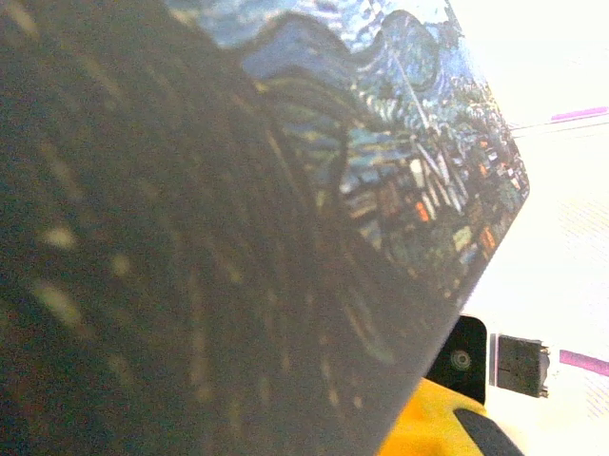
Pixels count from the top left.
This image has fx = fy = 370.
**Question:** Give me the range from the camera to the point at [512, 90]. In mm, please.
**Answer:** approximately 655 mm

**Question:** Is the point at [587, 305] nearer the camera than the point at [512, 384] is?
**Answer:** no

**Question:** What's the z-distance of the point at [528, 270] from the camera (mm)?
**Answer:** approximately 696 mm

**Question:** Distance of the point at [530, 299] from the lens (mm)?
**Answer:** approximately 680 mm

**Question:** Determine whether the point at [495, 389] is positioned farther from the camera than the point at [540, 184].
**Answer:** no

